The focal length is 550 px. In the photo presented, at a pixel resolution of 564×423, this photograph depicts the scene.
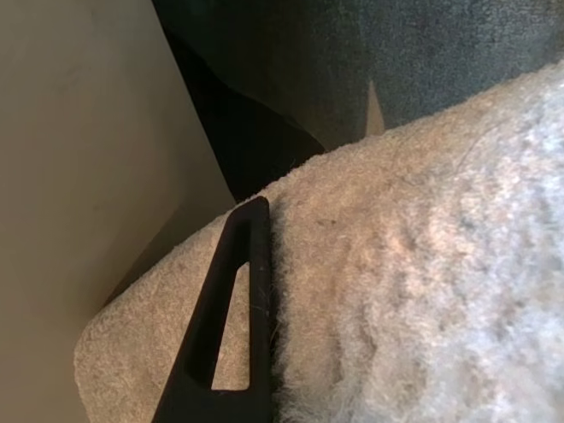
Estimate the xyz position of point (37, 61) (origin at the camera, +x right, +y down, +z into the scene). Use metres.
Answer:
(-0.081, -0.049, 0.181)

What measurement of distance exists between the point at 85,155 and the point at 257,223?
0.376ft

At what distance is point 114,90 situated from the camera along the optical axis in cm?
20.8

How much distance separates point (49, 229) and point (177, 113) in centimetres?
7.2

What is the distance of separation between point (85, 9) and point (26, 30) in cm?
2.1

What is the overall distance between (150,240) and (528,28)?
19.6cm

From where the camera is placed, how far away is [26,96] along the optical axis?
0.184 m

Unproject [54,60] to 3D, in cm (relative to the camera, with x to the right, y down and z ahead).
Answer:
(-7.7, -5.0, 18.4)

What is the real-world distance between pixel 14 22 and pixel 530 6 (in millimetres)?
207

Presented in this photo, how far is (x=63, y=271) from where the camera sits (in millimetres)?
234

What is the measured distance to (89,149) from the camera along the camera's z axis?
213 millimetres

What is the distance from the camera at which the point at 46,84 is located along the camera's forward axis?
0.187 metres

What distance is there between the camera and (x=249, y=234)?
0.126 metres

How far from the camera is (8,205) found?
0.199 m

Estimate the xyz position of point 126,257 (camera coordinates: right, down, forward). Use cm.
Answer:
(-7.4, 2.2, 25.7)

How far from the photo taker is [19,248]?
212 mm

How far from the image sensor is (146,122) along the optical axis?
228 millimetres
